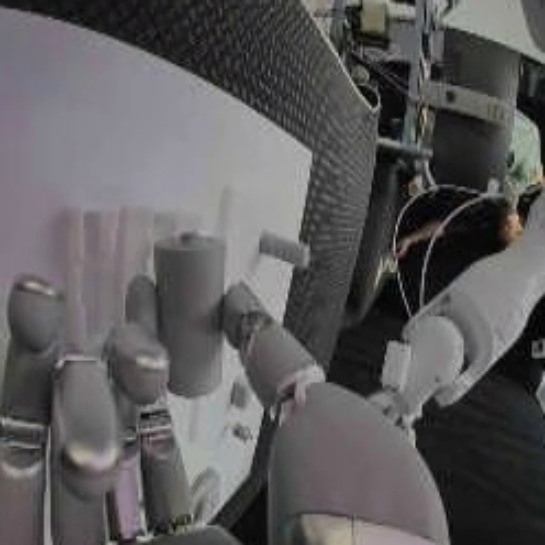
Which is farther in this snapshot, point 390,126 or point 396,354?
point 390,126

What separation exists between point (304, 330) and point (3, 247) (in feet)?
1.392

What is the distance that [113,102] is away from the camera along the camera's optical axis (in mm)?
117

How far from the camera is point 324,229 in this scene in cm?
44.2

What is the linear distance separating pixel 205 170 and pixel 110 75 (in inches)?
3.05

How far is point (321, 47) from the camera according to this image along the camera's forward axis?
0.318m

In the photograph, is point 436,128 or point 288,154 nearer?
point 288,154

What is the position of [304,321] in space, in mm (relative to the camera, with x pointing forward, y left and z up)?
(456, -50, -60)

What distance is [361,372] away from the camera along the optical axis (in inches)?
75.58

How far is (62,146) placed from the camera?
0.327ft

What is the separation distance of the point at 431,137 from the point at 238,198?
49.13 inches

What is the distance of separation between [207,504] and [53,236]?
27.0cm

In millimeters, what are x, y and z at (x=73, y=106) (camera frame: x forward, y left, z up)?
(101, 78, 61)

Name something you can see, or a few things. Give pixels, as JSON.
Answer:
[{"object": "upright grey peg", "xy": [190, 313]}]

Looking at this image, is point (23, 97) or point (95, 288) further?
point (95, 288)

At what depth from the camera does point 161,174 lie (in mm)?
151

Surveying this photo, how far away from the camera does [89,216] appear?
11.4 centimetres

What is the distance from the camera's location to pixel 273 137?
25.2 cm
